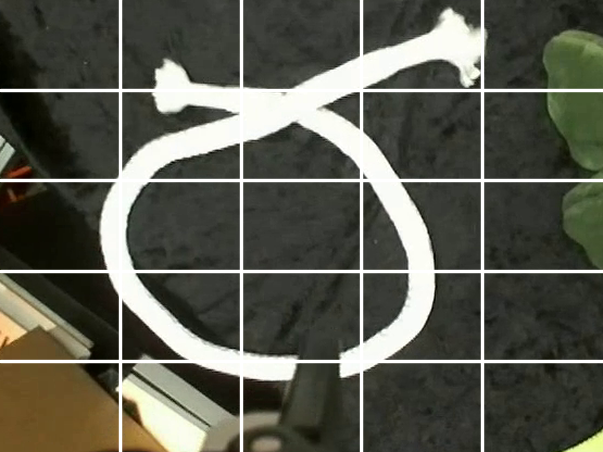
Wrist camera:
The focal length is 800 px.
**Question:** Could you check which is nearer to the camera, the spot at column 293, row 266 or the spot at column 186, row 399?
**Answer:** The spot at column 293, row 266, it seems.

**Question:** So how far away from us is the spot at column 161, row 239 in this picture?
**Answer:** I'd say 46.1 centimetres.

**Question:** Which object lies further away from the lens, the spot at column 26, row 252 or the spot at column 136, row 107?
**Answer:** The farther one is the spot at column 26, row 252.

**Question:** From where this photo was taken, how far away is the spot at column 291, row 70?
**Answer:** Close to 40.8 centimetres.

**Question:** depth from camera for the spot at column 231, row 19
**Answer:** Close to 41.1 centimetres.

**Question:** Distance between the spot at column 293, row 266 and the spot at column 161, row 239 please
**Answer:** 7.8 centimetres

